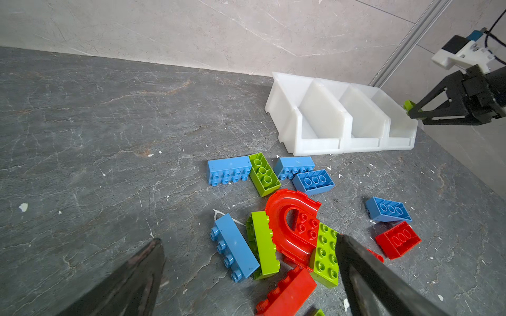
The width of the blue brick at 239,260 is 3.0 cm.
The estimated distance from the lime green brick at 262,247 to the blue brick at 239,260 is 2.9 cm.
